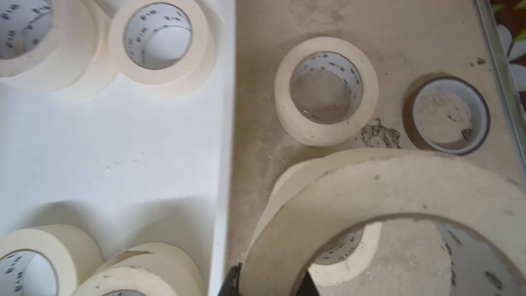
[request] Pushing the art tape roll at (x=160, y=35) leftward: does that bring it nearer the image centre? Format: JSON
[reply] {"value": "no"}
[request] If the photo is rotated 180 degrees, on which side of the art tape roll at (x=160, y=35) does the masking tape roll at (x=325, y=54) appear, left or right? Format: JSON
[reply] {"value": "left"}
